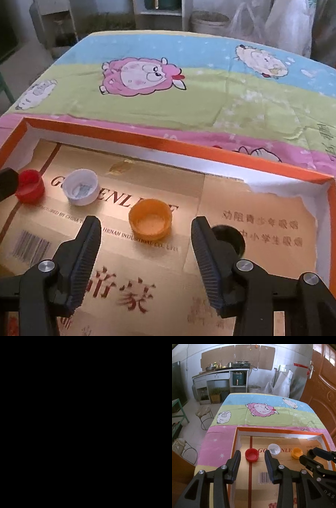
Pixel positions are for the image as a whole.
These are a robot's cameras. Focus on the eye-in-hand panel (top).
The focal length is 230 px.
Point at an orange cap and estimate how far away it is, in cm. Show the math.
Pixel: (151, 218)
Opposite edges: (128, 220), (172, 220)
Span in the image = 172 - 128 = 44 px
True span ~ 3.1 cm
Distance from the camera = focal length * true span / span in the image = 230 * 3.1 / 44 = 16.2 cm
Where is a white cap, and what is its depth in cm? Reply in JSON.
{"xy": [80, 187], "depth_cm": 18.4}
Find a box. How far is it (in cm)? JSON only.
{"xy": [189, 149], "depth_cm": 17.7}
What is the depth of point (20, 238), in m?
0.161
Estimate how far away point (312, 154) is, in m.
0.200
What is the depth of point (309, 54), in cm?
91.9
